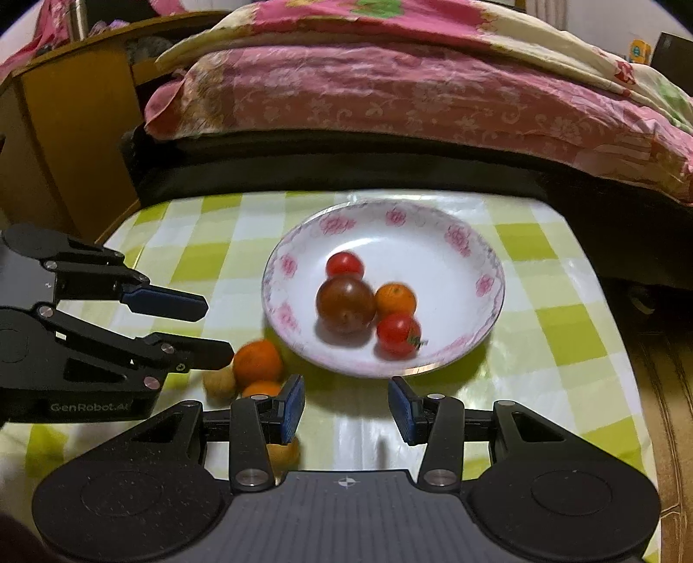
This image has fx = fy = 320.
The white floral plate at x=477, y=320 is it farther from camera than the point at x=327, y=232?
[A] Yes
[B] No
[B] No
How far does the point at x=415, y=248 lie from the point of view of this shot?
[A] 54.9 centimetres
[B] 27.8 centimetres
[B] 27.8 centimetres
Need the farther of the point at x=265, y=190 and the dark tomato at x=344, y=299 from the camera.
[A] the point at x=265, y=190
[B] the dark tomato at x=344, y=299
[A] the point at x=265, y=190
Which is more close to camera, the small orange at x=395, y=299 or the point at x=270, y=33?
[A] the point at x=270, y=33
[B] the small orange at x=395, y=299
[B] the small orange at x=395, y=299
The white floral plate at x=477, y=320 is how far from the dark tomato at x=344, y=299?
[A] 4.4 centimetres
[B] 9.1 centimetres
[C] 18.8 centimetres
[B] 9.1 centimetres
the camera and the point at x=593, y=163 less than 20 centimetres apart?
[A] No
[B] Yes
[A] No
